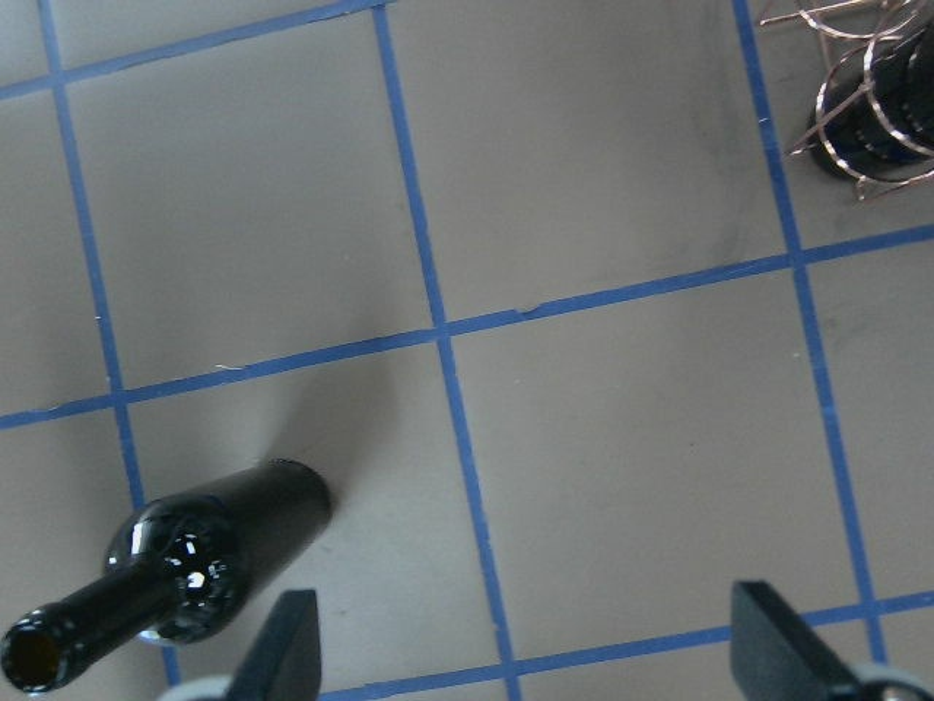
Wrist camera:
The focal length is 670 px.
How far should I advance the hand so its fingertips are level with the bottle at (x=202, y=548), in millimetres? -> Approximately 156 mm
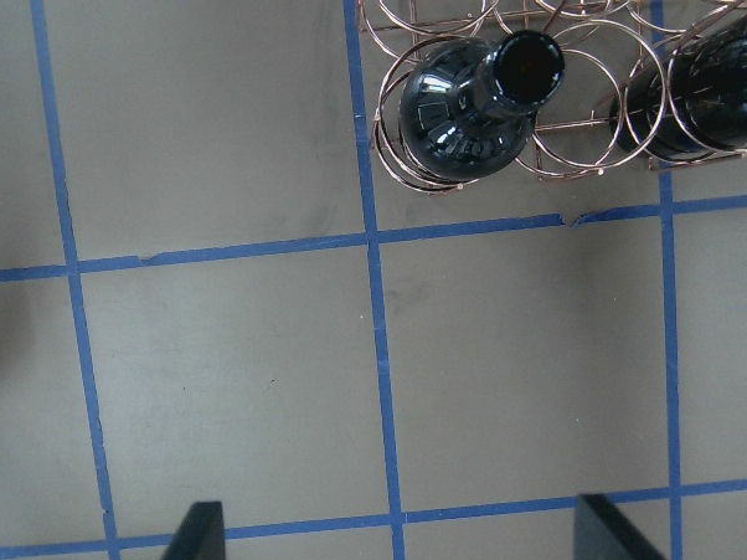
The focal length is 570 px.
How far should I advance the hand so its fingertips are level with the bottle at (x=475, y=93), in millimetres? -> Approximately 100 mm
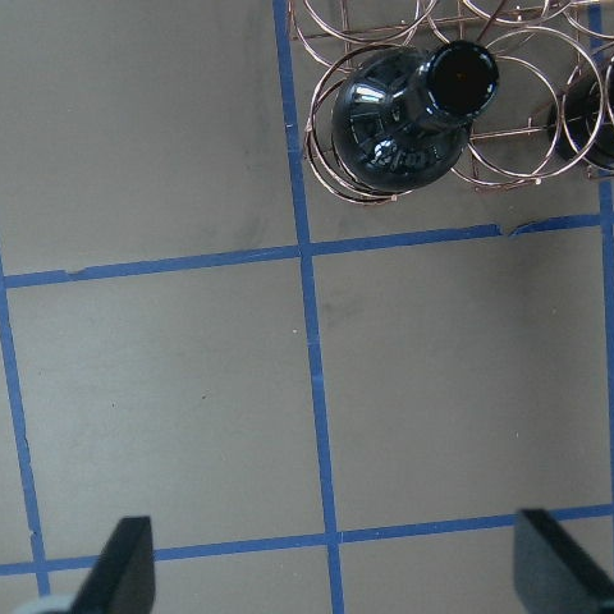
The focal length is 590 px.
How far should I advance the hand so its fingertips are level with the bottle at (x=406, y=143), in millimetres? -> Approximately 142 mm
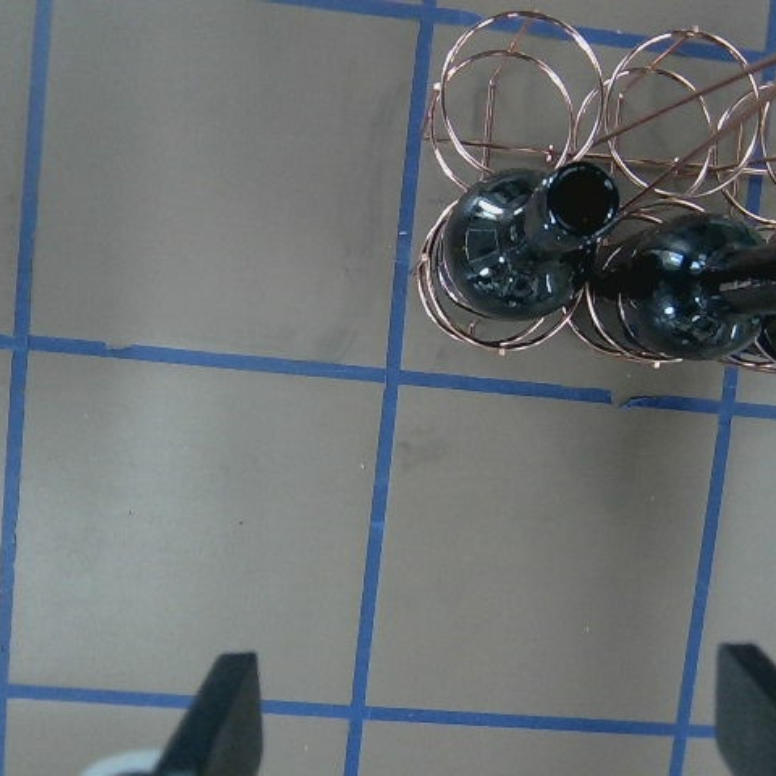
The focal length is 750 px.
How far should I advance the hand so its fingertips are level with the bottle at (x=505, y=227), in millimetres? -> Approximately 182 mm
